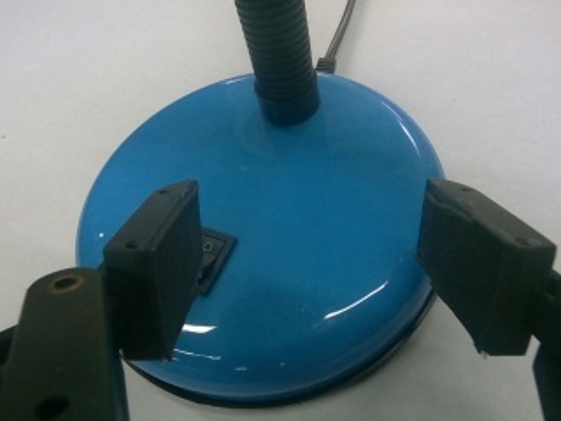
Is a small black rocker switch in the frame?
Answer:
yes
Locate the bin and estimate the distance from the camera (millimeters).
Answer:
no bin visible
